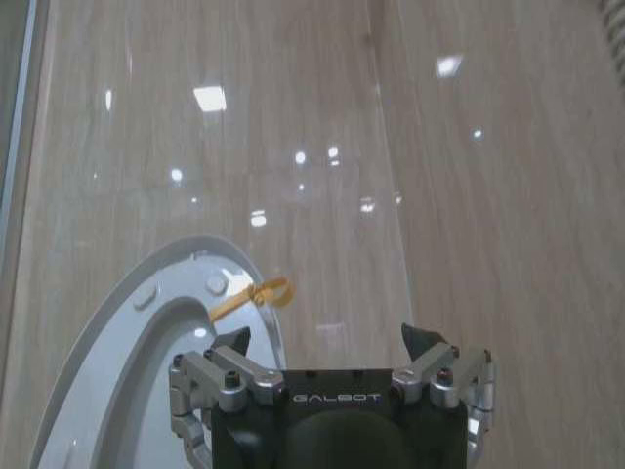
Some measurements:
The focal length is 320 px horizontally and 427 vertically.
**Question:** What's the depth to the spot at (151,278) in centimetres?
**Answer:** 57.2 centimetres

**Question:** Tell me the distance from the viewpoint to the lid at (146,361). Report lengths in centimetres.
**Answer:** 53.9 centimetres

